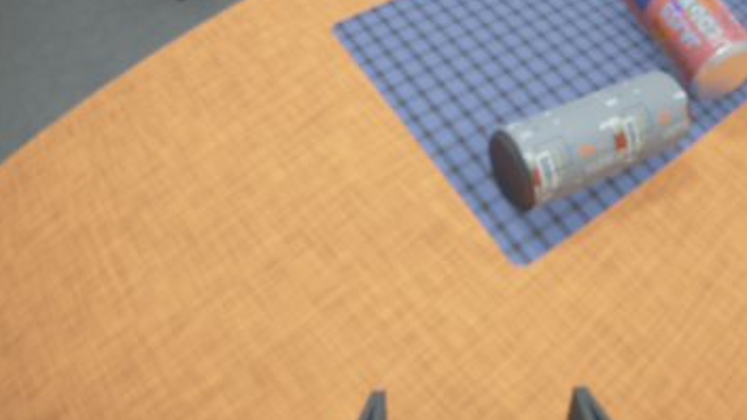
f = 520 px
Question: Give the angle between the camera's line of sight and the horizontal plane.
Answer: roughly 63°

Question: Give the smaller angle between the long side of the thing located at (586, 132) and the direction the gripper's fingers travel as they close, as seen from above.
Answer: roughly 24°

